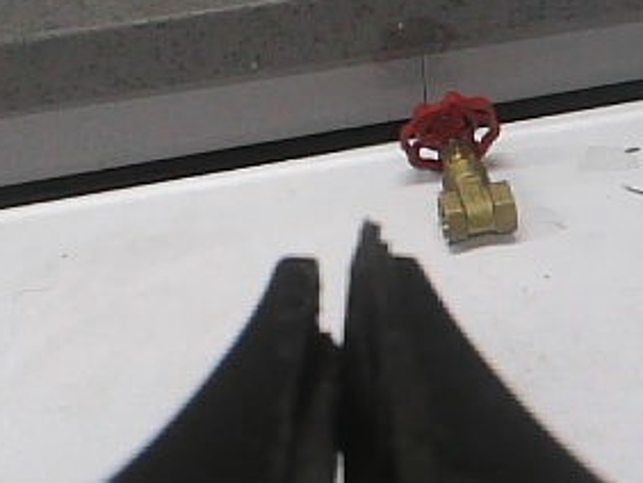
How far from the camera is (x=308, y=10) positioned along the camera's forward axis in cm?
56.0

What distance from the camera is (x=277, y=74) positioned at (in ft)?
1.913

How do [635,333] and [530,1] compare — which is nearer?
[635,333]

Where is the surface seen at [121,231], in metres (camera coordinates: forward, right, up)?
(0.578, -0.102, 0.006)

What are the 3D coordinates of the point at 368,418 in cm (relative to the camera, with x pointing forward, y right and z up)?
(10.2, 0.4, -1.5)

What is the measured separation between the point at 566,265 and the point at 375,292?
0.418 m

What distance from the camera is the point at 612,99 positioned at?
0.619 metres

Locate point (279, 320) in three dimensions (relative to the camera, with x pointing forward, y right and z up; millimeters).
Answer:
(113, -4, -8)

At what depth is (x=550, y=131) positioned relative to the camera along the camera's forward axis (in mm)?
606

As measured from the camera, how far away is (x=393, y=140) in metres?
0.612

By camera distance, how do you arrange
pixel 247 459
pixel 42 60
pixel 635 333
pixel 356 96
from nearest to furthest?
pixel 247 459, pixel 635 333, pixel 42 60, pixel 356 96

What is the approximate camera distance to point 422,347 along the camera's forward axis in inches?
3.98

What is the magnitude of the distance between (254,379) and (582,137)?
524 mm

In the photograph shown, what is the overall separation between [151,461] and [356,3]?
49.7 cm

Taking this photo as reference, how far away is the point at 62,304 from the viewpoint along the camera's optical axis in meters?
0.537

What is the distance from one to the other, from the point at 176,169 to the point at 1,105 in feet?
0.322

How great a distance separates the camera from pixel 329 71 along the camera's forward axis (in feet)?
1.922

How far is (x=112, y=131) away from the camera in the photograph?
59.3 centimetres

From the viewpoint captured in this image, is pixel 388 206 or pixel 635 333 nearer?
pixel 635 333

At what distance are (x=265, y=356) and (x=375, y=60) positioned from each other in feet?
1.615

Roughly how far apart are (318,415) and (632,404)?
369mm

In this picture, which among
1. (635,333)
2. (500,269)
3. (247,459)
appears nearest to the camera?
(247,459)

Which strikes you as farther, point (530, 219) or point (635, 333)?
point (530, 219)
